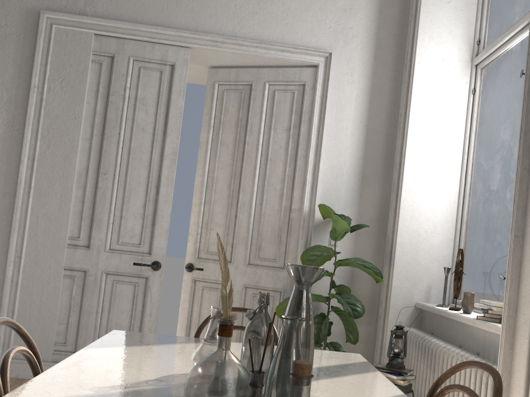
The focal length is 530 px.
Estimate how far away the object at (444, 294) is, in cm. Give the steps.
Edge pixels: (448, 267), (440, 306)
True size ~ 29.2 cm
Size in pixels = sqrt((448 - 440)**2 + (306 - 267)**2) = 40 px
Distance from the camera = focal length * true size / size in pixels = 530 * 29.2 / 40 = 386.9 cm
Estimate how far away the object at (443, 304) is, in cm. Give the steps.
Edge pixels: (448, 267), (441, 306)
True size ~ 29.9 cm
Size in pixels = sqrt((448 - 441)**2 + (306 - 267)**2) = 40 px
Distance from the camera = focal length * true size / size in pixels = 530 * 29.9 / 40 = 396.2 cm
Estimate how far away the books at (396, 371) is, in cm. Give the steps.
Edge pixels: (374, 366), (412, 374)
True size ~ 22.9 cm
Size in pixels = sqrt((412 - 374)**2 + (374 - 366)**2) = 39 px
Distance from the camera = focal length * true size / size in pixels = 530 * 22.9 / 39 = 311.2 cm
